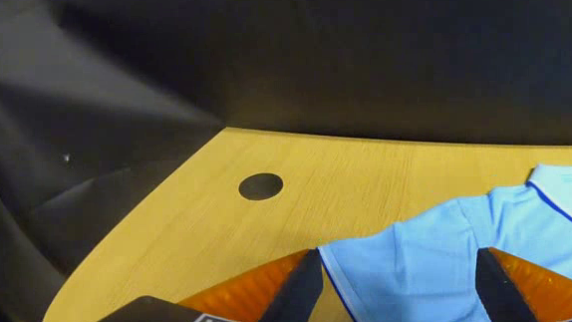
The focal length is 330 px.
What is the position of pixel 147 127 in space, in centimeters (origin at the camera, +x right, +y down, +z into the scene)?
(-22.2, -4.7, 46.9)

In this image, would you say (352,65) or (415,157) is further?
(415,157)

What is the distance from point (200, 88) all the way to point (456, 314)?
0.404 m

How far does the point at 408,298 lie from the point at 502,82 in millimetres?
263

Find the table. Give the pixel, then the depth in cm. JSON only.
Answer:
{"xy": [322, 184], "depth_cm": 35.4}

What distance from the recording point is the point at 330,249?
275mm

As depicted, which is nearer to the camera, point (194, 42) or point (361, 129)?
point (194, 42)

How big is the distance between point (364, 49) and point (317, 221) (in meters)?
0.198

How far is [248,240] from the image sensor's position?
0.976 ft

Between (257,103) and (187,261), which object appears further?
(257,103)

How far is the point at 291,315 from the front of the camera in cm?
11.7

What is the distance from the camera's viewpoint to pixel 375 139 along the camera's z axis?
16.08 inches

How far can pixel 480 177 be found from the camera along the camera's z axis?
0.314m

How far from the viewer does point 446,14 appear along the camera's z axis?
9.29 inches

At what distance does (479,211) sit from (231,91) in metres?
0.336

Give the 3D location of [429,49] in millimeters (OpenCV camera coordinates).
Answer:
(135, -123, 272)

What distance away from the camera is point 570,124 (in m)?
0.278

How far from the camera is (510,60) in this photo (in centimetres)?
24.6

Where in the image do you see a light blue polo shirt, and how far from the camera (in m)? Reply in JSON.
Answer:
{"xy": [561, 244], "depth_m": 0.208}
